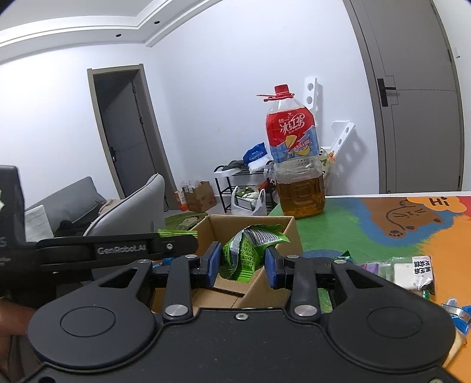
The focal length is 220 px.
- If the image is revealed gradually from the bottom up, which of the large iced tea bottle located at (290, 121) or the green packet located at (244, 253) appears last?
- The large iced tea bottle.
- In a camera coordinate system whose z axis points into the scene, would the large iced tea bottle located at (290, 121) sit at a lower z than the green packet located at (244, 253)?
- No.
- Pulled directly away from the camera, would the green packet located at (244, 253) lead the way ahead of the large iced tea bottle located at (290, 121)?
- No.
